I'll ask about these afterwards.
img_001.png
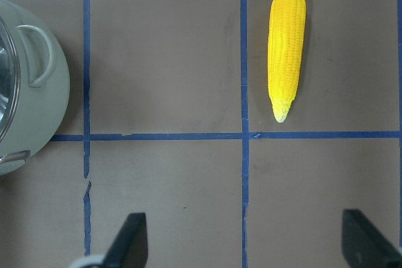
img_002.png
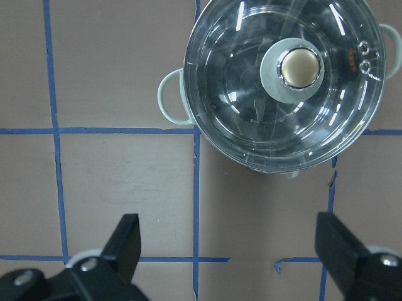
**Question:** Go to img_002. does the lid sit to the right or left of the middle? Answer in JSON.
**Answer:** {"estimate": "right"}

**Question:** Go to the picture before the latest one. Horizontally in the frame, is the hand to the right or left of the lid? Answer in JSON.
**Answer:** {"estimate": "right"}

